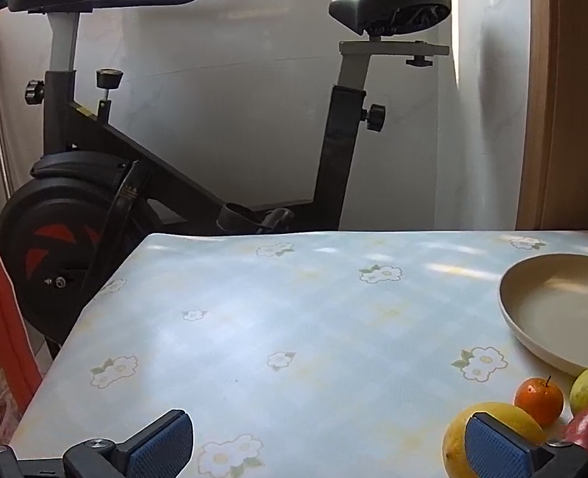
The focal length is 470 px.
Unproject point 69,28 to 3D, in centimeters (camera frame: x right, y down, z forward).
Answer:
(-44.2, -42.7, 79.0)

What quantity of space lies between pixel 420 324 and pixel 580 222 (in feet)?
1.20

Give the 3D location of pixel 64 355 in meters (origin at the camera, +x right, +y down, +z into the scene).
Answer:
(-0.220, 0.103, 0.402)

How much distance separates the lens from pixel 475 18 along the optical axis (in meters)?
0.77

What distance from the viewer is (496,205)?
0.77m

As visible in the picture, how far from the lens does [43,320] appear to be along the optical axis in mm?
1015

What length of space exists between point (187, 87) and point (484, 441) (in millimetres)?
1135

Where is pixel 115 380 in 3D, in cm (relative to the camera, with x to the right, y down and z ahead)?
(-15.1, 11.3, 36.3)

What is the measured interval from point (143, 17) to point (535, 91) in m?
0.91

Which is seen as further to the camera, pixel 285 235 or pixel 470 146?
pixel 470 146

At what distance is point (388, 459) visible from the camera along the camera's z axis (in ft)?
0.89

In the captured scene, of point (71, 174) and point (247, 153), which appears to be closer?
point (71, 174)

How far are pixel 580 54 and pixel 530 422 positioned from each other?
49.0 centimetres

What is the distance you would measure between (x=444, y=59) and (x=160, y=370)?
93.8 centimetres

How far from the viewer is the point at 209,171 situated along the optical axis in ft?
3.93

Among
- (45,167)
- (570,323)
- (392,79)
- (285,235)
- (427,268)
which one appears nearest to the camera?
(570,323)

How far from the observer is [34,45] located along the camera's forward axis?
3.328ft

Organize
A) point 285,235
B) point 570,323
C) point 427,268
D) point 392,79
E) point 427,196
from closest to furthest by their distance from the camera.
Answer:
1. point 570,323
2. point 427,268
3. point 285,235
4. point 392,79
5. point 427,196

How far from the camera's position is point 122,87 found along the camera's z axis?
111.4cm

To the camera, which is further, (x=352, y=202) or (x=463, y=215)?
(x=352, y=202)

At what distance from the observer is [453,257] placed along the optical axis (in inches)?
19.97

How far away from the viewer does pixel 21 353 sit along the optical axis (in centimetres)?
71.6

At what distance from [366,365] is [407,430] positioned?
2.90 inches
